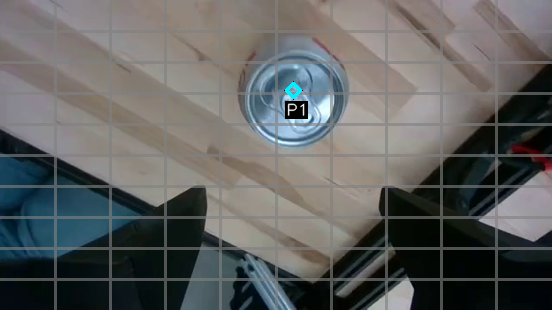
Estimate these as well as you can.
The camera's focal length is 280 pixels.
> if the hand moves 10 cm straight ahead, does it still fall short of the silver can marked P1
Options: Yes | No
No
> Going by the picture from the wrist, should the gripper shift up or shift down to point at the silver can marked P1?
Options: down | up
up
